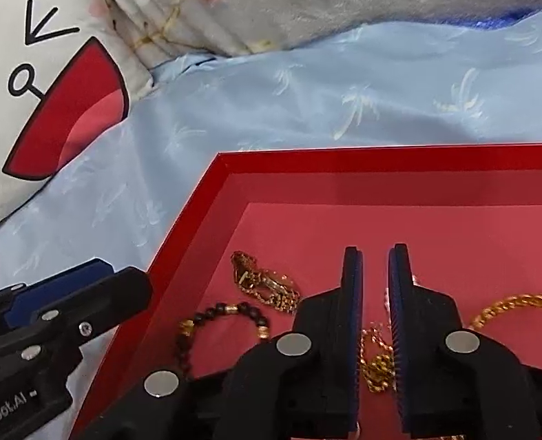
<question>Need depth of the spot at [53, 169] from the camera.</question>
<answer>18.6 inches</answer>
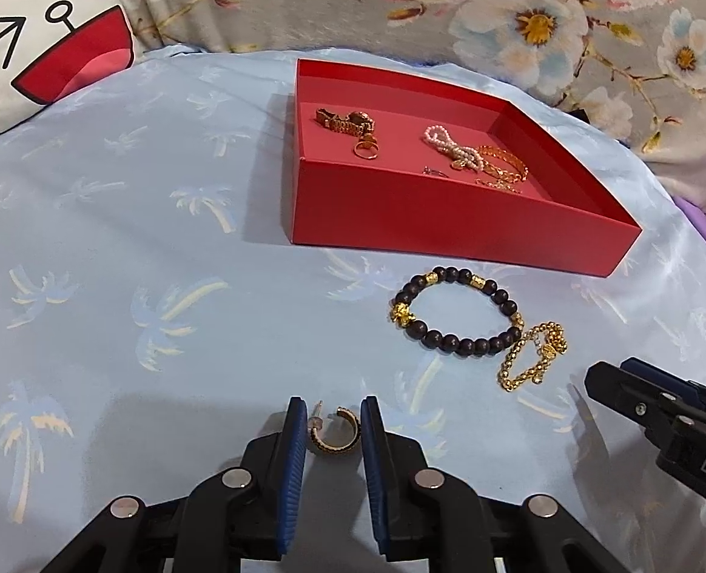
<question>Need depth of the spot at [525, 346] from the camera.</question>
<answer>6.8 inches</answer>
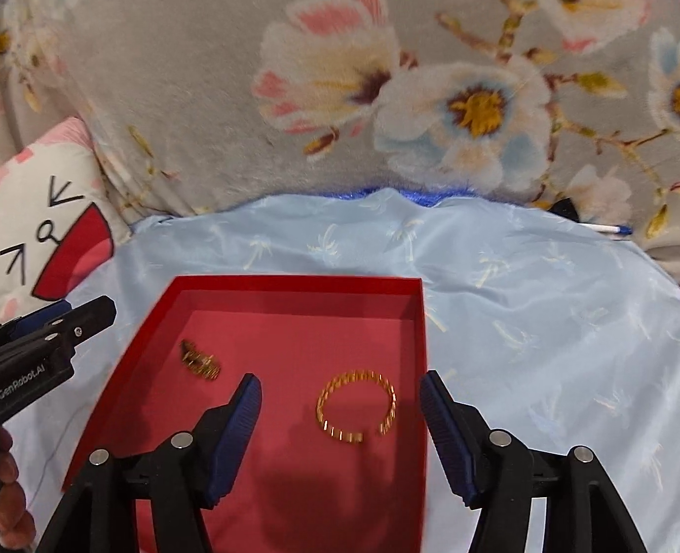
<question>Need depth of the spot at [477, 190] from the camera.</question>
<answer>14.6 inches</answer>
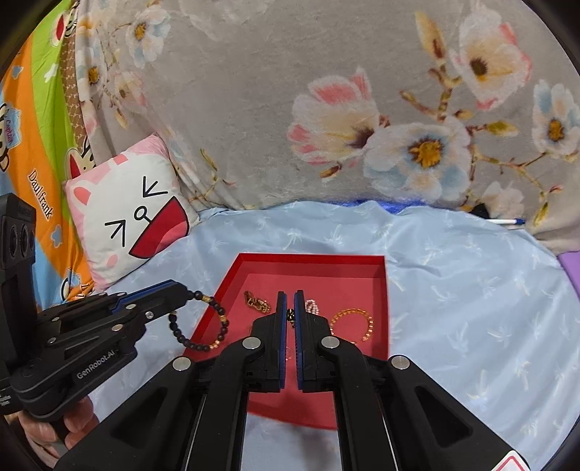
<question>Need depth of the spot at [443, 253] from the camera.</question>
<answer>12.4 inches</answer>
